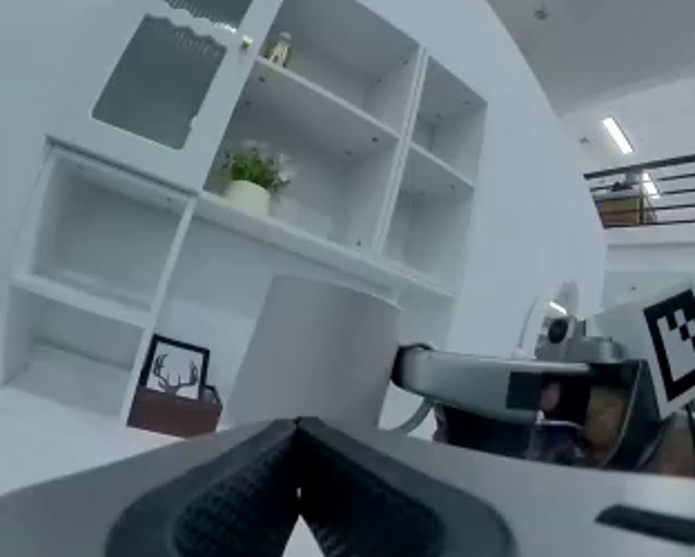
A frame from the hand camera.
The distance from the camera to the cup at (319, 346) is 0.169 m.
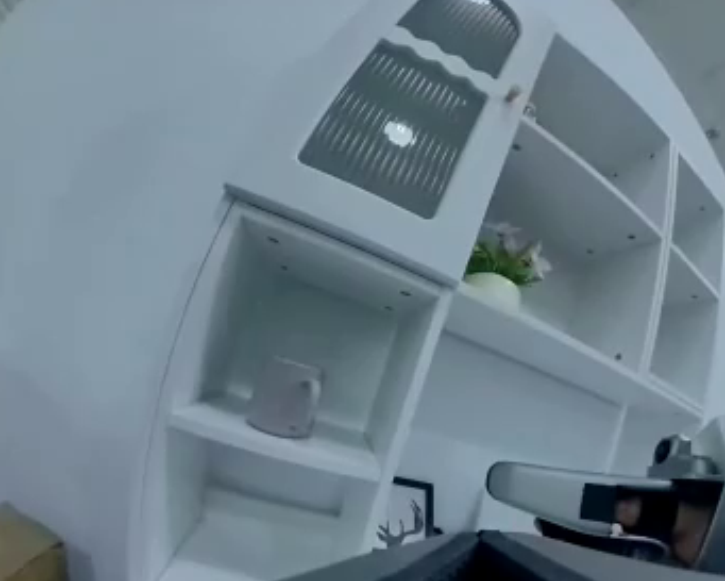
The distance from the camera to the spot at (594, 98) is 0.602 m.
